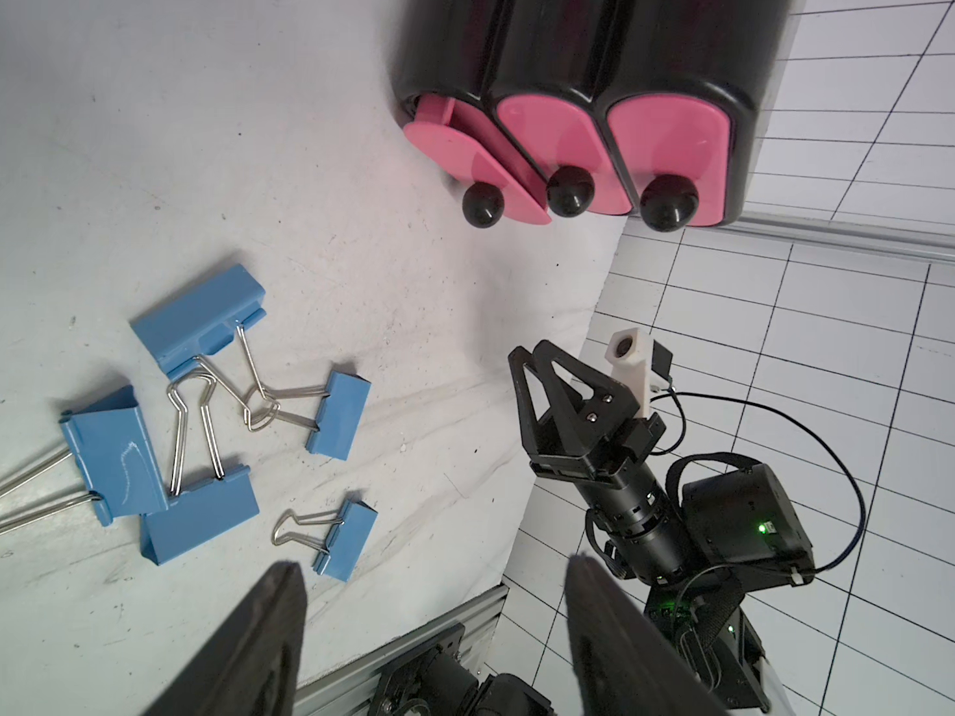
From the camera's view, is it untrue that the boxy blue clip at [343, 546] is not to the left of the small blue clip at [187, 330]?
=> No
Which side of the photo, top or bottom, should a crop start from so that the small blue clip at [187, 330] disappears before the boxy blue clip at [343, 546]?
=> Top
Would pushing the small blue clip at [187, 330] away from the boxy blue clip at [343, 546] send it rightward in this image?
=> No
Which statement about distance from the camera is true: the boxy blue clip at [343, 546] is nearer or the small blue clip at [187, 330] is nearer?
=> The small blue clip is nearer
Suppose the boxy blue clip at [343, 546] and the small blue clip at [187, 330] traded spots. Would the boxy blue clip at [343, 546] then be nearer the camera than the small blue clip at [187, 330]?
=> Yes
